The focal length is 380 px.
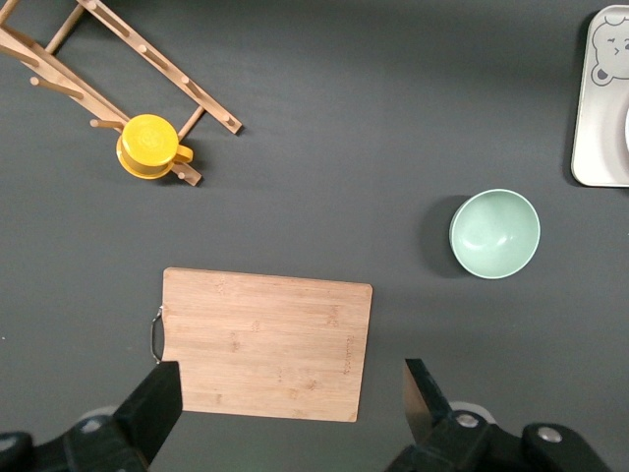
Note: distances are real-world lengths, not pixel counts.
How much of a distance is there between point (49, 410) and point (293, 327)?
17.18 inches

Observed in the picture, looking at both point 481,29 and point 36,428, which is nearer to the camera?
point 481,29

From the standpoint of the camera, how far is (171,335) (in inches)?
24.18

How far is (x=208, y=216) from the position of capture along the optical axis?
1.964 feet

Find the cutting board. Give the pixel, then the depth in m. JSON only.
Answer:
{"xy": [266, 344], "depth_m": 0.619}

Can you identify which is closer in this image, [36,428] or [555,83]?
[555,83]

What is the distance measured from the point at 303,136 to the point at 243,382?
0.41 metres

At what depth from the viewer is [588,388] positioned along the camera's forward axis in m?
0.66

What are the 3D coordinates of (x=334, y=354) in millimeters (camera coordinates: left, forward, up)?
(-28, 622, -187)

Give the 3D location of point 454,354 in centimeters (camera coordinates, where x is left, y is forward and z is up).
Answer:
(-23.3, 64.5, -19.4)

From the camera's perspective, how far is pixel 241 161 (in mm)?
588

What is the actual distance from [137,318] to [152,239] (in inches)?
5.26

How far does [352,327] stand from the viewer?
2.021ft

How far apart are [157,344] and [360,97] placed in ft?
1.68

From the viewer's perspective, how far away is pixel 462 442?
9.5 centimetres

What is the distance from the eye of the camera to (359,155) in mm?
594

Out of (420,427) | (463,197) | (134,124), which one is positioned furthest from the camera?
(463,197)

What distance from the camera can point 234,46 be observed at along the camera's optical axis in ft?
1.85
